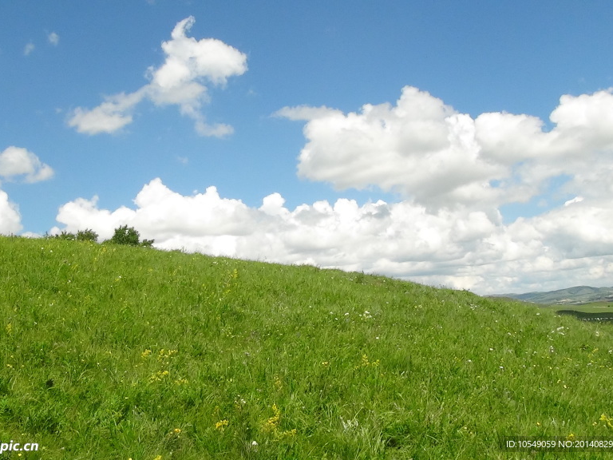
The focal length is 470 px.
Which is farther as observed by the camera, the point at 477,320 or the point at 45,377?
the point at 477,320

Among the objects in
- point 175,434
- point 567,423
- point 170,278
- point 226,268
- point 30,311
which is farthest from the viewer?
point 226,268

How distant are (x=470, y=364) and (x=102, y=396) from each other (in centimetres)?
654

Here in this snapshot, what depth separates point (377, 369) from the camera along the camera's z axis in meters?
8.18

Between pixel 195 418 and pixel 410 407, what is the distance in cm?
309

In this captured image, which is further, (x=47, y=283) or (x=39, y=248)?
(x=39, y=248)

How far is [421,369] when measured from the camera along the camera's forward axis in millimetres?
8613

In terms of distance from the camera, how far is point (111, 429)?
5670 millimetres

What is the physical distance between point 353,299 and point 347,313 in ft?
6.52

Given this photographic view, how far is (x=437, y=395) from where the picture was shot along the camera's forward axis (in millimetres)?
7551

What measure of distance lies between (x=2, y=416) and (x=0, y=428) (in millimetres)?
254

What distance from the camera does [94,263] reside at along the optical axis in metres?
12.4

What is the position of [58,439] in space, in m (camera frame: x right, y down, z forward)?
(-2.91, 2.47, 5.41)

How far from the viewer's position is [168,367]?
24.6 feet

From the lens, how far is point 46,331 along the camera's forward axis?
316 inches

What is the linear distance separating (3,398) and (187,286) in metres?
5.95

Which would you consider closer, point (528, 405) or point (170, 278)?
point (528, 405)

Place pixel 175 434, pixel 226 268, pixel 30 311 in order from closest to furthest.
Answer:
pixel 175 434
pixel 30 311
pixel 226 268

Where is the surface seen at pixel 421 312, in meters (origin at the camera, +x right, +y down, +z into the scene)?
(3.26, 2.36, 13.70)

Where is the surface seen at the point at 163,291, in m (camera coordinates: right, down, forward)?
(-3.38, 1.45, 11.01)

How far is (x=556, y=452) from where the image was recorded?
6.24 metres

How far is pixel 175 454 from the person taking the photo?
549 cm

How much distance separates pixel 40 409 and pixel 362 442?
4079mm
